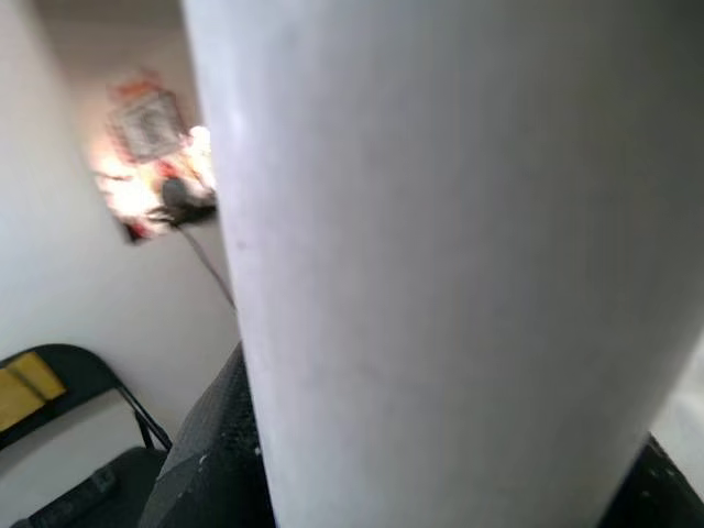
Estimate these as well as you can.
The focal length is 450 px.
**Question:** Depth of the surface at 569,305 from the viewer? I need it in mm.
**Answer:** Roughly 52 mm from the viewpoint.

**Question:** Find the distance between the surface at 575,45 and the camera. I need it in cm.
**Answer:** Around 4.7 cm.

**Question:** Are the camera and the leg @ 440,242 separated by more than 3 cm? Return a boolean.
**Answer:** true

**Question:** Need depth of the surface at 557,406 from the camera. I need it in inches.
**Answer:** 2.2 in, roughly.

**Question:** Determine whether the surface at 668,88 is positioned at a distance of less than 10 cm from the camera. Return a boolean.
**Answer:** true

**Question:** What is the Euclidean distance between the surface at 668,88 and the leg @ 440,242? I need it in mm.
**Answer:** I'd say 29 mm.

